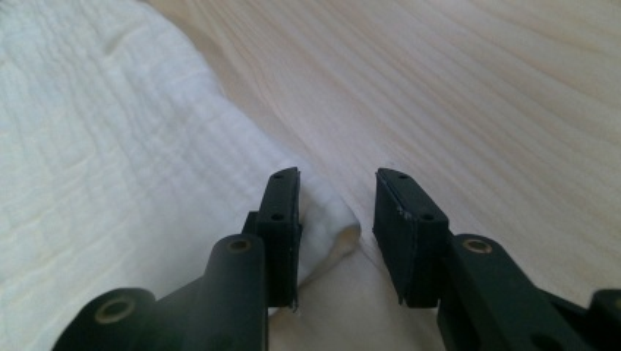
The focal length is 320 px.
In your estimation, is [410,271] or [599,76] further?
[599,76]

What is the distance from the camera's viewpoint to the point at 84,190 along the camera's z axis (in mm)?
139

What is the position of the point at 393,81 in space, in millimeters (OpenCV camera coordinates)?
(36, -41, 139)

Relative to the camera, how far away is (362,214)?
0.117 m

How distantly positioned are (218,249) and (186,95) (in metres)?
0.095

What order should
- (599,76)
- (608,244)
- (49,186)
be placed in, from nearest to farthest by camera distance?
(608,244), (599,76), (49,186)

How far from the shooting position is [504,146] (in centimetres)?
11.9

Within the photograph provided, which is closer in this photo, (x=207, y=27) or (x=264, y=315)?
(x=264, y=315)

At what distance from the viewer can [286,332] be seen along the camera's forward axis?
106 millimetres

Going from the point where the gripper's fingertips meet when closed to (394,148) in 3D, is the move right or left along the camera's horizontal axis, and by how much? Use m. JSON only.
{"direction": "right", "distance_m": 0.025}

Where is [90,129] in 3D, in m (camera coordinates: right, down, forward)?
(-0.106, -0.022, 0.152)

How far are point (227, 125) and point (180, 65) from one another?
0.050 m

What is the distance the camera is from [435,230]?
0.229 ft

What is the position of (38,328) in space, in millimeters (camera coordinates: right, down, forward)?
(-101, 57, 118)

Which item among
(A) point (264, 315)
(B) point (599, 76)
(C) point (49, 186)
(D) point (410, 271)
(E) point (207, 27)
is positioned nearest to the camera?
(A) point (264, 315)

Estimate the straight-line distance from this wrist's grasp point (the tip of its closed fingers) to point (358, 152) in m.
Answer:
0.024

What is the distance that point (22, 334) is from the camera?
0.391 ft

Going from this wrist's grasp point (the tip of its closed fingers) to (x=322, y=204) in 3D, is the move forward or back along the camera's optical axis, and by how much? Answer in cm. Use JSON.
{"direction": "back", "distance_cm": 2.1}

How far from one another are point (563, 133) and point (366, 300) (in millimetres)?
95

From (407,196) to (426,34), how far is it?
0.333ft

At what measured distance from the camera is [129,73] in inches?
6.06

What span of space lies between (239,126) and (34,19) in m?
0.178

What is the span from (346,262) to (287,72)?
0.092 metres

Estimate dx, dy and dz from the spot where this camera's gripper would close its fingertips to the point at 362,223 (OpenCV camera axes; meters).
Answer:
(0.010, 0.011, 0.003)

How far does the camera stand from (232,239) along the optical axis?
71 millimetres

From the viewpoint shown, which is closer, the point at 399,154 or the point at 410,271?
the point at 410,271

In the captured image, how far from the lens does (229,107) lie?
134 mm
